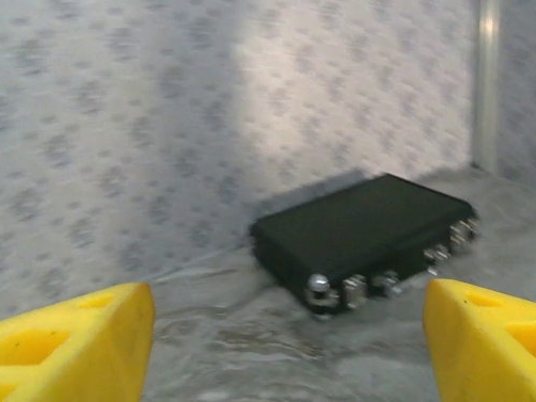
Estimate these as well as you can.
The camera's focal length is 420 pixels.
Q: What size is the black case along its longest edge? [mm] Reply in plain English.
A: The physical length of the black case comes to roughly 311 mm.
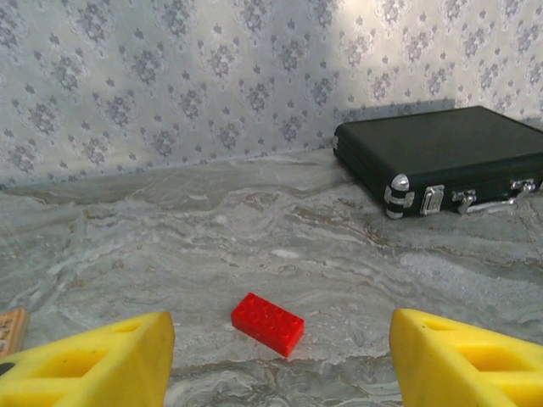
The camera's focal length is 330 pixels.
Q: What size is the red block along its longest edge? [mm] Reply in plain English.
A: The physical length of the red block comes to roughly 66 mm.
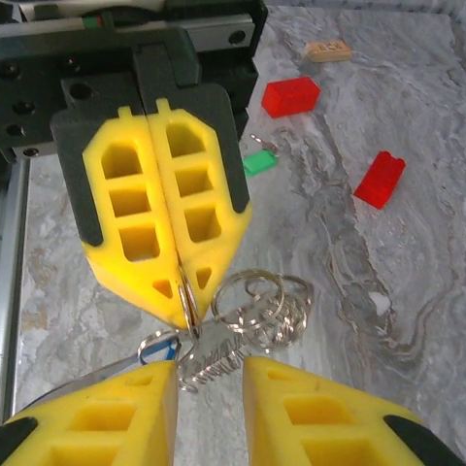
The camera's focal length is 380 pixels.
Q: What size is the red blocks along its longest edge? [mm] Reply in plain English.
A: The physical length of the red blocks comes to roughly 70 mm.
